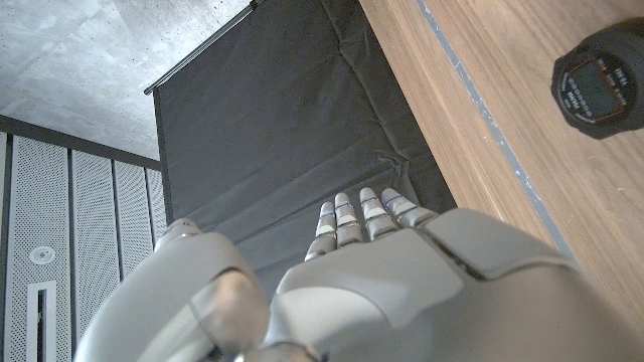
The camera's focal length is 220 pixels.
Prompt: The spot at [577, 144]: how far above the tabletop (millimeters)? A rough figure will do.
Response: 0 millimetres.

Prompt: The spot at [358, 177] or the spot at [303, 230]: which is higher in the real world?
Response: The spot at [303, 230].

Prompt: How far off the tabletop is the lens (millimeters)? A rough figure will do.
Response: 171 millimetres.

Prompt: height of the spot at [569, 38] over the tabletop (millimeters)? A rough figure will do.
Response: 0 millimetres.

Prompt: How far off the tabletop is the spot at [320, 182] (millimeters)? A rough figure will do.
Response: 284 millimetres.

